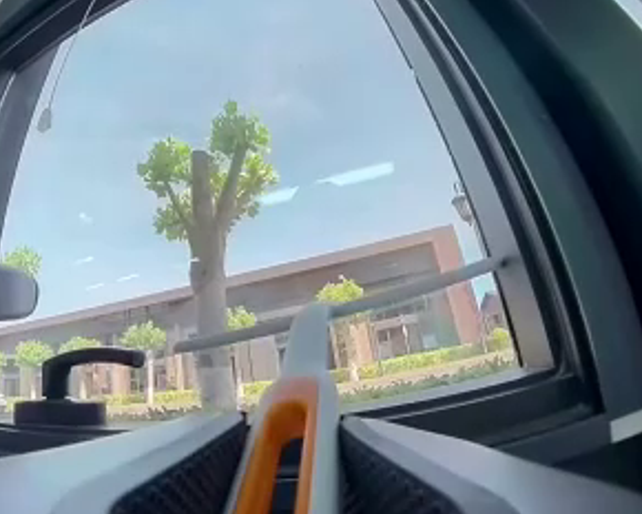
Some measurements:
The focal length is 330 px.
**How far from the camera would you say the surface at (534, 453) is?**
It's 12.9 cm away.

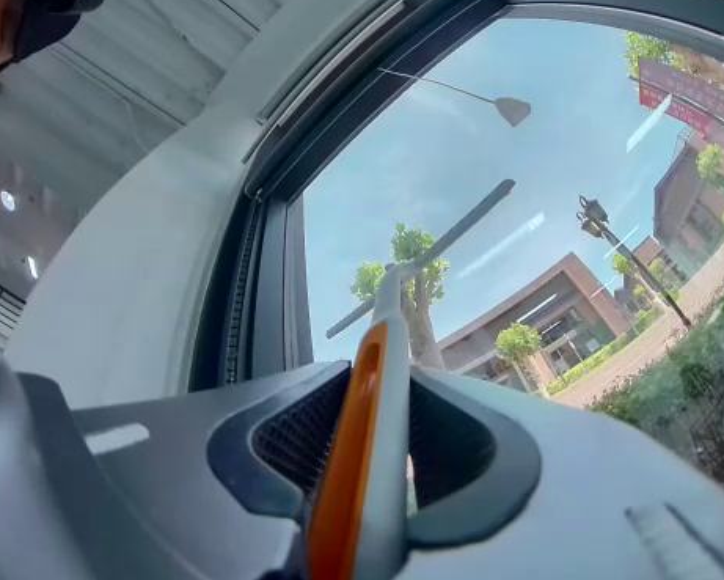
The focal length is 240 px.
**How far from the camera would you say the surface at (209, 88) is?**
It's 93.2 cm away.

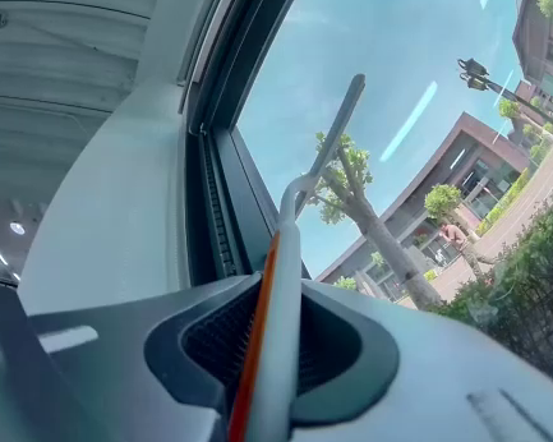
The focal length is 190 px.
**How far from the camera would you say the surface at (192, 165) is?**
It's 40.9 cm away.

